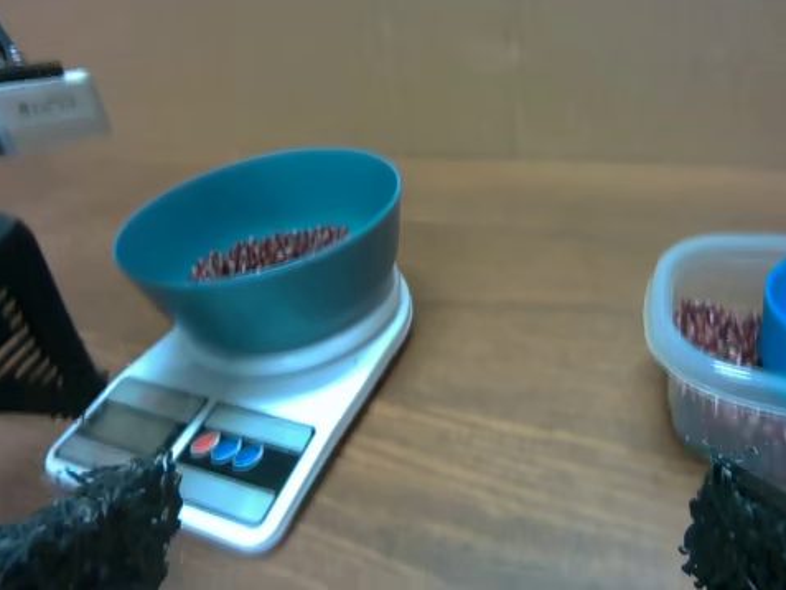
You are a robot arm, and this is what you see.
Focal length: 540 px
Determine the axial distance between the fingertips and the tub near <711, 393>.
A: 23.3 cm
B: 10.6 cm
B
can u tell if the tub near <711, 393> is left or right of gripper
A: left
B: right
B
